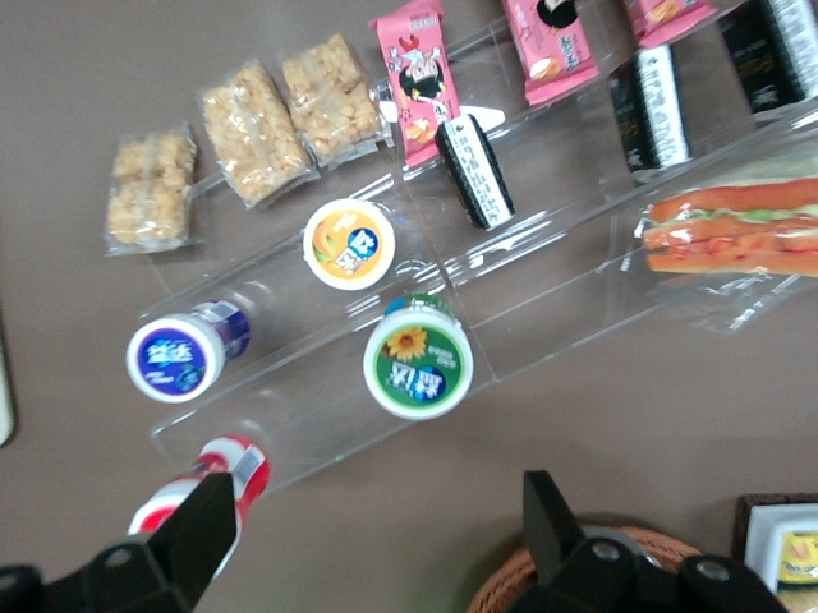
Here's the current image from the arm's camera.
Centering the tool tip on the orange-capped bottle at pixel (348,243) calls for a sideways translation of 3.1cm to the left.
The approach depth from the fingertips to the orange-capped bottle at pixel (348,243) is about 15.2cm.
